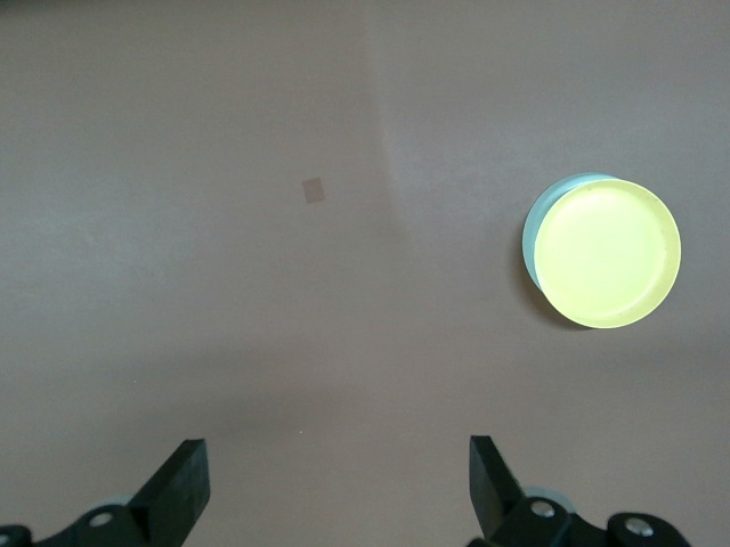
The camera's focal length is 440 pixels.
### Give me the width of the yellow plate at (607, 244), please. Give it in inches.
about 7.3 in

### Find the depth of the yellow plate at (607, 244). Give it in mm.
about 564 mm

